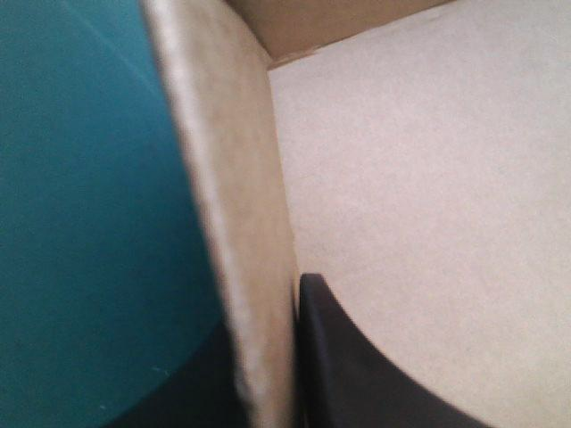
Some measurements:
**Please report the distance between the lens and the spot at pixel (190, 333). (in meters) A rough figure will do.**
about 0.18 meters

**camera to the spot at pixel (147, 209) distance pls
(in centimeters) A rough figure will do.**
about 17 centimeters

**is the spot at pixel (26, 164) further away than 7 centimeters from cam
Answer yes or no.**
yes

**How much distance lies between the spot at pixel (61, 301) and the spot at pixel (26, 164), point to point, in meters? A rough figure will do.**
about 0.06 meters

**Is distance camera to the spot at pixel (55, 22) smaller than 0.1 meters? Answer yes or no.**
no

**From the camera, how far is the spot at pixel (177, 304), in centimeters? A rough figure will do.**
about 18 centimeters

